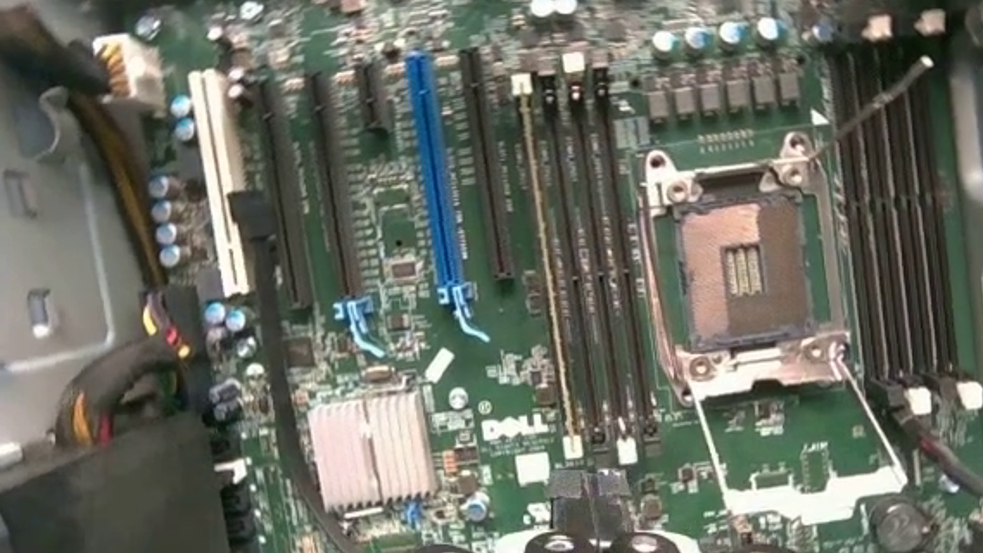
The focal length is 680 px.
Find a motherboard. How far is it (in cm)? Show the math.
Pixel: (584, 234)
Endpoints: (203, 294), (959, 217)
Size in pixels = sqrt((959 - 203)^2 + (294 - 217)^2) = 760 px
Real size ≈ 30.6 cm
Distance from the camera = focal length * real size / size in pixels = 680 * 30.6 / 760 = 27.4 cm
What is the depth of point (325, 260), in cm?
27.5
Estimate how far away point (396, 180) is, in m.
0.27
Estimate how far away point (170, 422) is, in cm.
23.5
